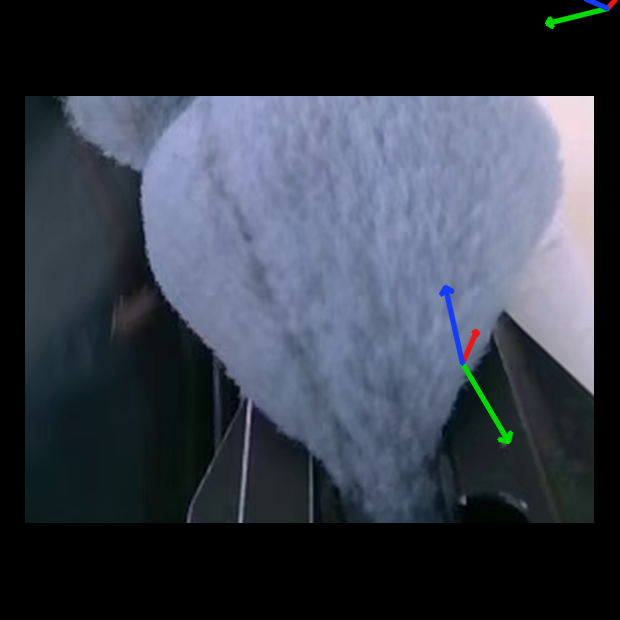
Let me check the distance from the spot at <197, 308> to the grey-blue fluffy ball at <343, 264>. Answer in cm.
Approximately 1.4 cm.

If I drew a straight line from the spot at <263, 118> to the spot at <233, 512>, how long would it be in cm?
They're about 3.4 cm apart.

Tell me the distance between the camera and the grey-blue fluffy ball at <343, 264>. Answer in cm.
Close to 6.8 cm.

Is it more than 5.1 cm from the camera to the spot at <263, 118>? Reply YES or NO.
YES.

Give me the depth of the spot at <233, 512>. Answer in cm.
The camera is 6.6 cm from the spot at <233, 512>.

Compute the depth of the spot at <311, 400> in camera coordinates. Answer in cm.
Depth: 6.9 cm.

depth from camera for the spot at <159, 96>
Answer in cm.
Approximately 7.9 cm.

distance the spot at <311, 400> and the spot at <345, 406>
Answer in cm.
Looks like 0.3 cm.

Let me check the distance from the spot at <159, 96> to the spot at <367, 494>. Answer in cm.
The distance is about 4.4 cm.

